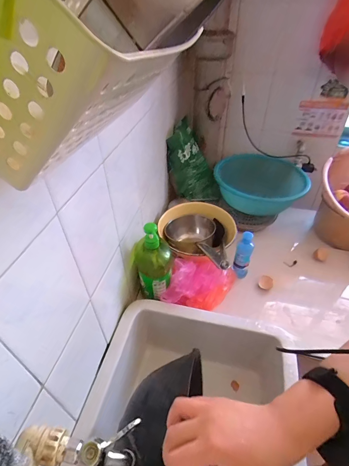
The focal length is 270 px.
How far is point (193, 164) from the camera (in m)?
0.934
